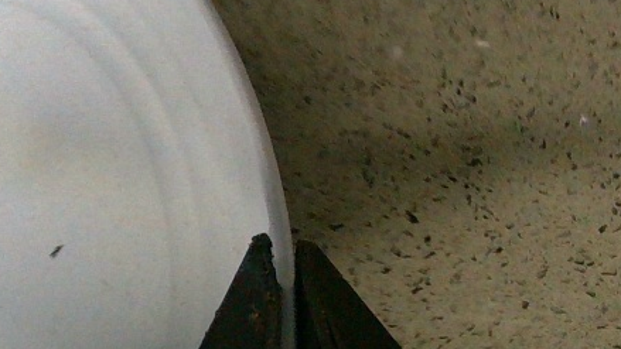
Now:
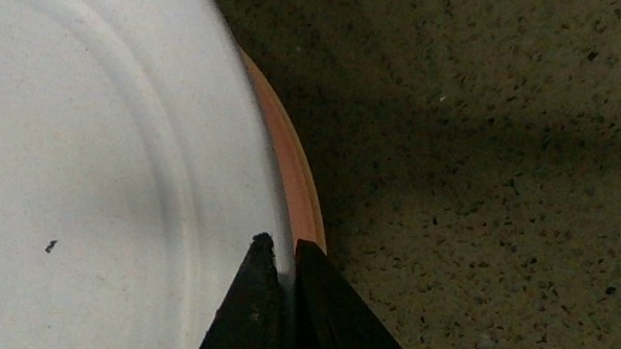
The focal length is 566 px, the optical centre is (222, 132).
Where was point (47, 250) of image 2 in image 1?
moved
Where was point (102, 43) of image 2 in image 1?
moved
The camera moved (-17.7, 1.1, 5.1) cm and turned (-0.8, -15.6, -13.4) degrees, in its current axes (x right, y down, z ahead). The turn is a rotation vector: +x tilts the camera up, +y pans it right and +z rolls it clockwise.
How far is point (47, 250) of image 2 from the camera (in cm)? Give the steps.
Same point in image 1: it moved, so can't triangulate
Depth by eye: about 13.9 cm
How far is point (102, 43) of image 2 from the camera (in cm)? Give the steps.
Same point in image 1: it moved, so can't triangulate
Depth by eye: about 13.7 cm
